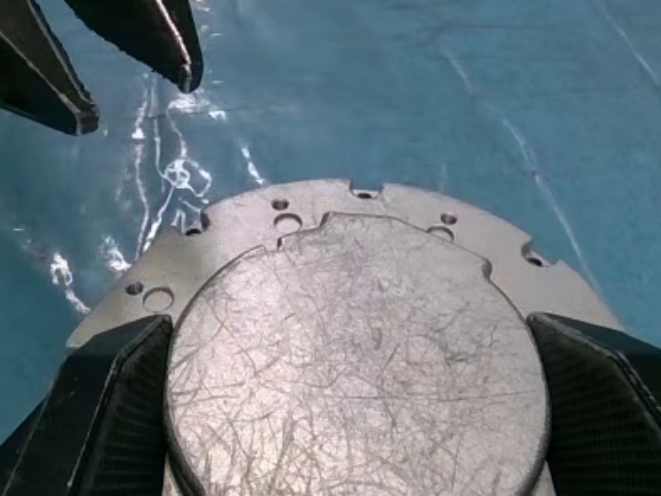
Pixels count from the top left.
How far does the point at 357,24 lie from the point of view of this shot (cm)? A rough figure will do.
23
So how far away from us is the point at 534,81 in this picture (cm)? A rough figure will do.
21
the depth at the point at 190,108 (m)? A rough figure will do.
0.19
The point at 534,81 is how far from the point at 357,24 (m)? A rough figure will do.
0.06
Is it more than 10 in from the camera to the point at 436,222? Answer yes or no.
no
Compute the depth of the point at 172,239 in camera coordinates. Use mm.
113
